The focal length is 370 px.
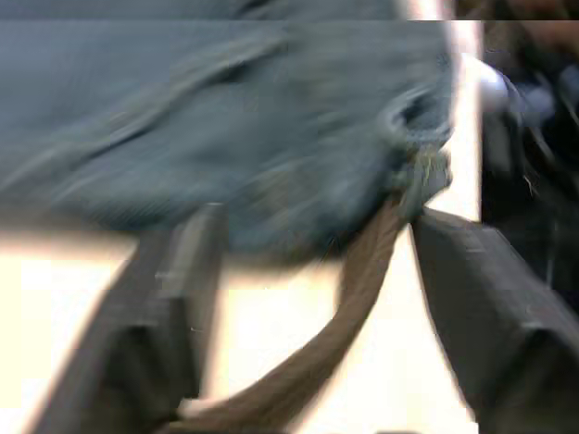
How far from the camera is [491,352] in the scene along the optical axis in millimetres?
62

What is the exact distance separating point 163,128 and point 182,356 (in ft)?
0.30

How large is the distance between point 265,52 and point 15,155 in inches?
3.98

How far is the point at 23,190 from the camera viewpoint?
11.4 centimetres

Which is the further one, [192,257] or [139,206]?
[139,206]

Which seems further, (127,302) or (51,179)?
(51,179)

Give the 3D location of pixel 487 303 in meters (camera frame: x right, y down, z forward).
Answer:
(0.034, 0.015, 0.062)

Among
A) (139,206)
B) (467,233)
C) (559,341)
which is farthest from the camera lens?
(139,206)

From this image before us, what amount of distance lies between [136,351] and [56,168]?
8.8cm

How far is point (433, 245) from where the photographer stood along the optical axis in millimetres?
82

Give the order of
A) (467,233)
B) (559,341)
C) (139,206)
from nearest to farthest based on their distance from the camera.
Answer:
(559,341)
(467,233)
(139,206)

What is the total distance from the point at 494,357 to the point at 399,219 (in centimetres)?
4.0

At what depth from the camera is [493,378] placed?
2.45 inches

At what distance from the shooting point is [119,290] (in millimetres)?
61

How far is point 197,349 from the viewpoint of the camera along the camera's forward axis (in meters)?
0.07

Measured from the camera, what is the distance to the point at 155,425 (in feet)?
0.22

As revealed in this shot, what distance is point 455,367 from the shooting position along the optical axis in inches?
2.89

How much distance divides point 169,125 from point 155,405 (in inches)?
3.81

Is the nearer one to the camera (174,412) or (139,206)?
(174,412)

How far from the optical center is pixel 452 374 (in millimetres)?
76

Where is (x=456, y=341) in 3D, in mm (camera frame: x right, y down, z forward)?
(33, 24, 72)

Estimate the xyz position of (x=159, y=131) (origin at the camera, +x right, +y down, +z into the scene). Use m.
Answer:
(-0.046, -0.030, 0.130)
